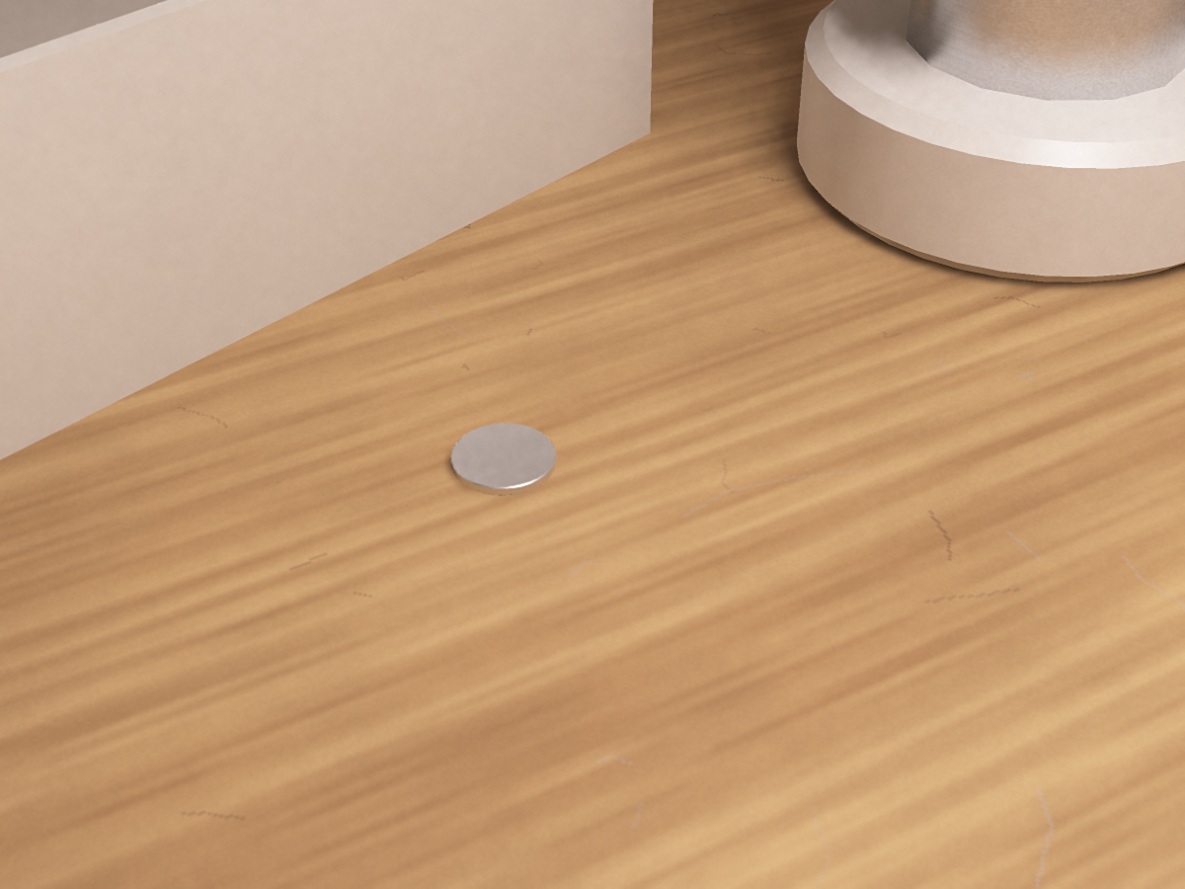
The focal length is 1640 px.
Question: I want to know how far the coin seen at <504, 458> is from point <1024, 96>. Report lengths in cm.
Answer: 14.8

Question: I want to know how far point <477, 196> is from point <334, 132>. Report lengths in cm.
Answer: 5.0

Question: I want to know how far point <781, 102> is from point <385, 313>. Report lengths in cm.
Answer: 14.1

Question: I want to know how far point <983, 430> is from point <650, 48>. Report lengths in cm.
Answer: 14.4

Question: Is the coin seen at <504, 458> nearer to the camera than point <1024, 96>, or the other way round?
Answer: coin seen at <504, 458>

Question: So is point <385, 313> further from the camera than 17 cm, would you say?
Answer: yes

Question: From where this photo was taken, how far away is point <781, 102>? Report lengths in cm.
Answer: 44.2

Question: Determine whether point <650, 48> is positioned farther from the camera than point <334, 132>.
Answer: yes

